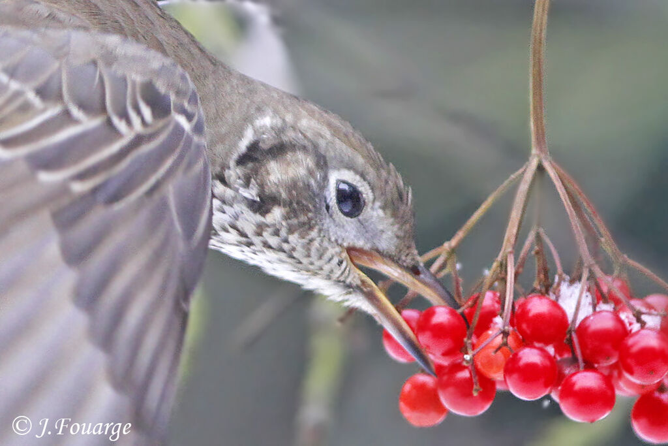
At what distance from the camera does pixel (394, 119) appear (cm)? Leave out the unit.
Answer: 30.4
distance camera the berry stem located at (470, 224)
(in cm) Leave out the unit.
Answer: 22.5
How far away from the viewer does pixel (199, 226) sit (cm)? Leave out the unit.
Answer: 22.4
